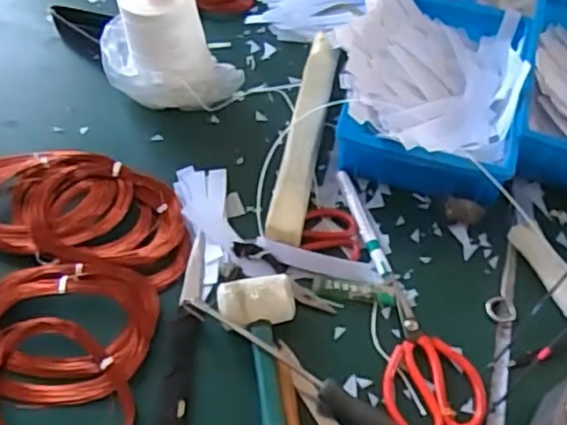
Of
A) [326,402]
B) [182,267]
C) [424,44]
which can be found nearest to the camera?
[326,402]

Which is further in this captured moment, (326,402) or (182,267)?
(182,267)

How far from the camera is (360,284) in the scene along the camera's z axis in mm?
695

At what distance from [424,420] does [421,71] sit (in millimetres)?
391

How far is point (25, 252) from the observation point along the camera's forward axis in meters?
0.707

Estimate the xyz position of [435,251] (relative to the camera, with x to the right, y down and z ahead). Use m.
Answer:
(0.170, 0.043, 0.729)

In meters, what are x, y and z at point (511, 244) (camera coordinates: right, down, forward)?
(0.254, 0.035, 0.719)

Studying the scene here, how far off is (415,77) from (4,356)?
0.521 meters

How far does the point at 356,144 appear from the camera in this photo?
715 millimetres

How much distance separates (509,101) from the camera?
742 mm

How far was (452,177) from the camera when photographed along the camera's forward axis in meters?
0.712

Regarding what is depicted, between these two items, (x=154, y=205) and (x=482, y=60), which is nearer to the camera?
(x=154, y=205)

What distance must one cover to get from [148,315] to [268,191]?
0.196 meters

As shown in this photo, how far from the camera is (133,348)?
64.8 centimetres

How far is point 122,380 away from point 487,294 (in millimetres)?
376

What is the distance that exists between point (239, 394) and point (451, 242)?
0.285 meters

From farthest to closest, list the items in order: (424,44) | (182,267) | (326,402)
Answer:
(424,44)
(182,267)
(326,402)

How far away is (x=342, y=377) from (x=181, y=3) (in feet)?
1.408

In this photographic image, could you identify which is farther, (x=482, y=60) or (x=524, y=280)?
(x=482, y=60)

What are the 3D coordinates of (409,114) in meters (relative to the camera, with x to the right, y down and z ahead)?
(0.143, -0.110, 0.729)

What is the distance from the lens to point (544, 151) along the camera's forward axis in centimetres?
71.3

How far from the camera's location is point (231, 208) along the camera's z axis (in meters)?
0.771

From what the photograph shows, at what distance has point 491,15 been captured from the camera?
32.29 inches
